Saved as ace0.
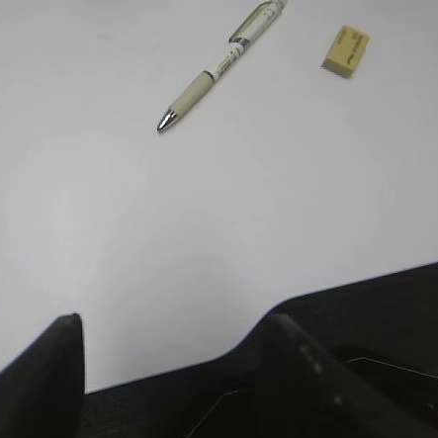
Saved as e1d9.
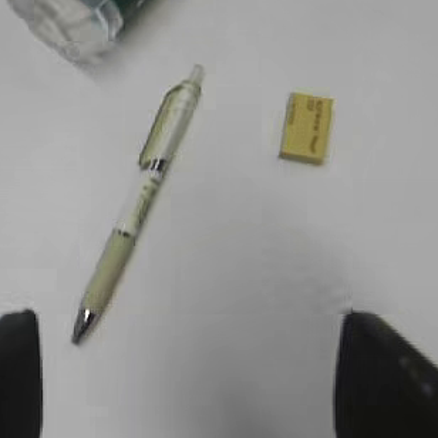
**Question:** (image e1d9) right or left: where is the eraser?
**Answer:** Right

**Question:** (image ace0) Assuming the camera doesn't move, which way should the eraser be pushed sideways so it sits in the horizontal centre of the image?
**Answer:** Left

